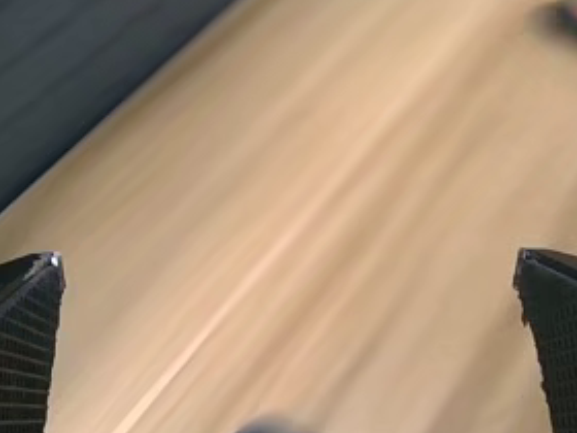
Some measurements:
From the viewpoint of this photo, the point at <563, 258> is 4.1 in away.
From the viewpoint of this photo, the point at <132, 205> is 12.4 in away.
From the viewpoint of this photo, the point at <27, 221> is 12.2 in away.
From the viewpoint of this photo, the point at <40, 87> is 12.6 in away.
